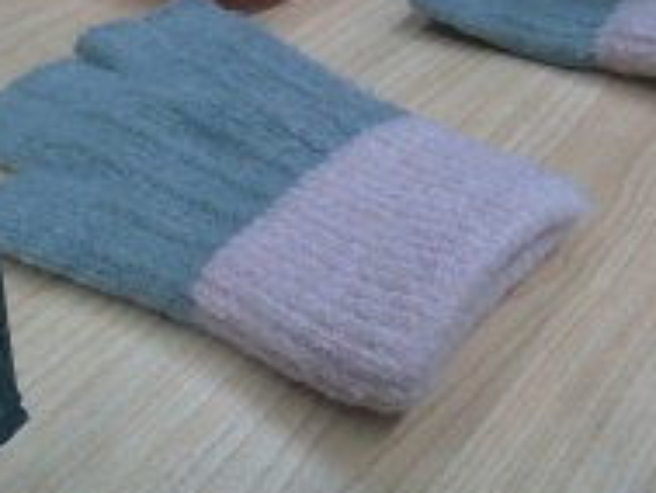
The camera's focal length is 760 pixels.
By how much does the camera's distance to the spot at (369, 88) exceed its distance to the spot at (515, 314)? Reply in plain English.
That's about 6.7 cm.
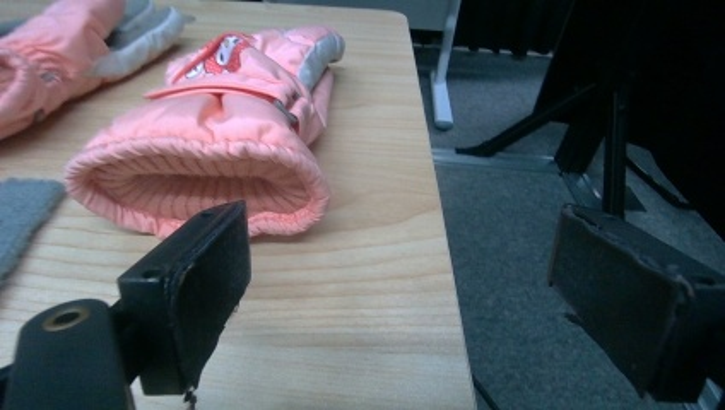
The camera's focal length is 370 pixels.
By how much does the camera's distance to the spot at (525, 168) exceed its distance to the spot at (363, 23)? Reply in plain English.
That's about 84.4 cm.
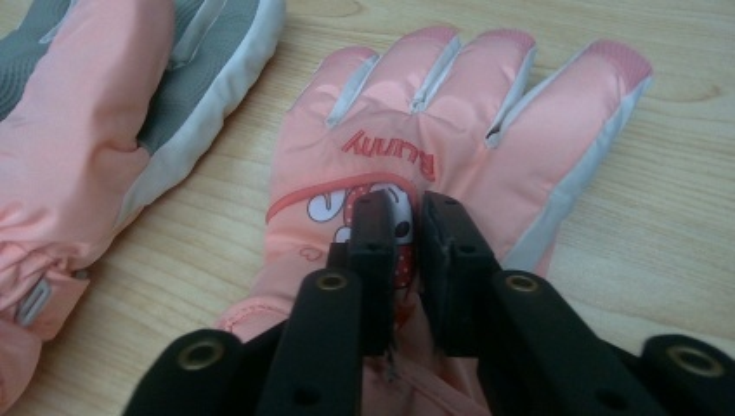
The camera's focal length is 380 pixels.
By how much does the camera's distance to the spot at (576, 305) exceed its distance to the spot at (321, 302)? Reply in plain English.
That's about 6.6 cm.
